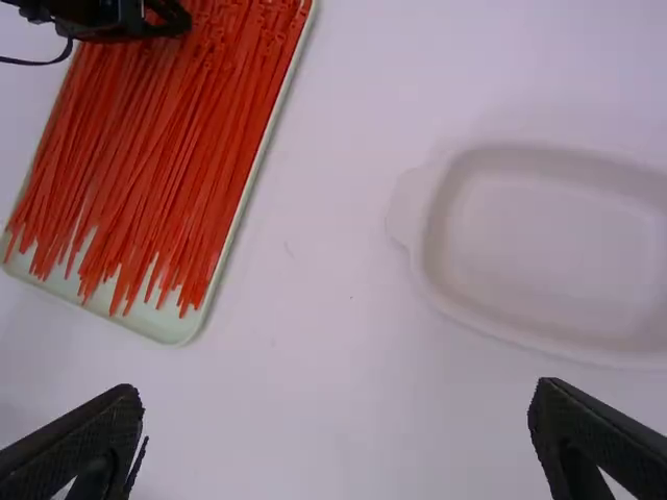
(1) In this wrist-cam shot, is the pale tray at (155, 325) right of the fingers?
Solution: no
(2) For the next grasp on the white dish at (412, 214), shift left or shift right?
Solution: right
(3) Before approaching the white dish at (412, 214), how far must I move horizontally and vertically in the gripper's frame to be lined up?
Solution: 5.6 cm right and 3.3 cm down
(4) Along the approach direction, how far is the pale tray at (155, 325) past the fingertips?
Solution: approximately 24.8 cm
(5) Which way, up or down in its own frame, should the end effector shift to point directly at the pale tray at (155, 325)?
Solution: down
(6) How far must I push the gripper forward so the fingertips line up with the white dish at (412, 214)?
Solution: approximately 21.8 cm
